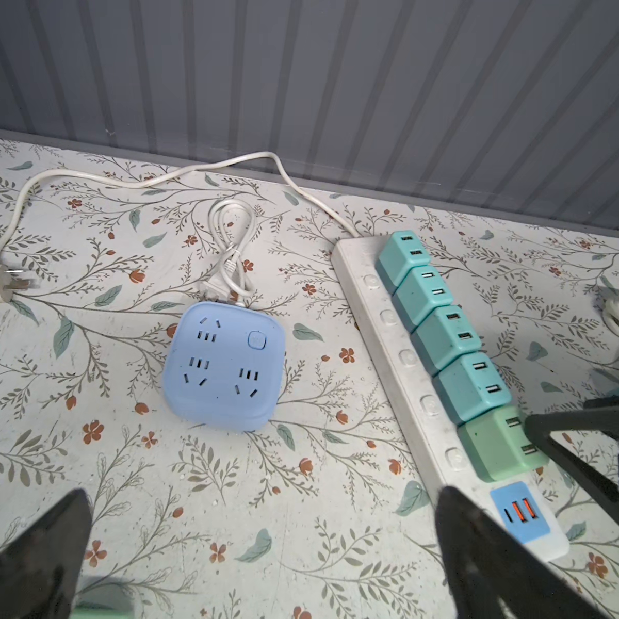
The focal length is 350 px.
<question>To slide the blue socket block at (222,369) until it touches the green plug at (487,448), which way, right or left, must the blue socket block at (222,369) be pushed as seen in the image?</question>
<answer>Right.</answer>
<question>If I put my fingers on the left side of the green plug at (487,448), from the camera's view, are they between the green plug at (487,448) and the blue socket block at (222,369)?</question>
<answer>Yes.</answer>
